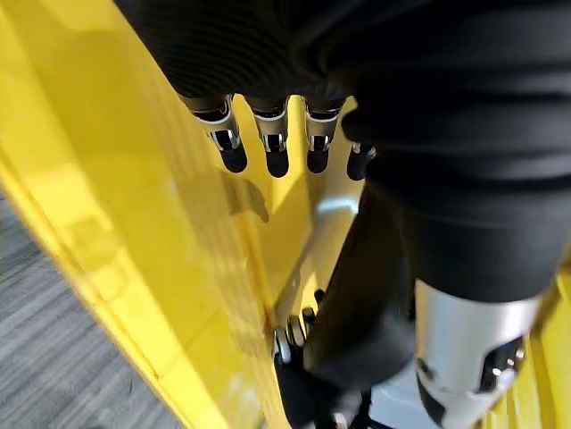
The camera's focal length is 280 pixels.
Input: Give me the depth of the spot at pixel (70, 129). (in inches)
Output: approximately 7.8 in
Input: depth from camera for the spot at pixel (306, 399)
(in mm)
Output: approximately 247 mm
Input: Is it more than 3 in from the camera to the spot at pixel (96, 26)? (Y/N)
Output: Y
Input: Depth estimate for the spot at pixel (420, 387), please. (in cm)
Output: approximately 9.2 cm
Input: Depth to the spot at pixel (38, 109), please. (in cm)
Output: approximately 18.1 cm
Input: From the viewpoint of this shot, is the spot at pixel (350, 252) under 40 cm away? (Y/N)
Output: Y
